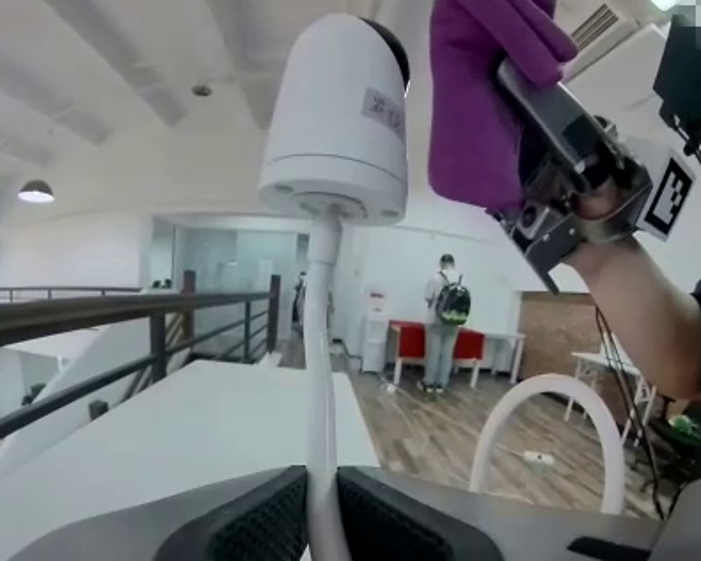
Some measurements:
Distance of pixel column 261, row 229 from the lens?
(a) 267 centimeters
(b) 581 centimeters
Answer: b
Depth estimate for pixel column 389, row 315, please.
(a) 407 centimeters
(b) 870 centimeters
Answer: a
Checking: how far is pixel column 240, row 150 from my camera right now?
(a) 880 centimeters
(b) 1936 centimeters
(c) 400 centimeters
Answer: c
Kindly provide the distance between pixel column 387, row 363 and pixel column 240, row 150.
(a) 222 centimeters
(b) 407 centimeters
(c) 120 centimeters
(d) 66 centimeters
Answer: b
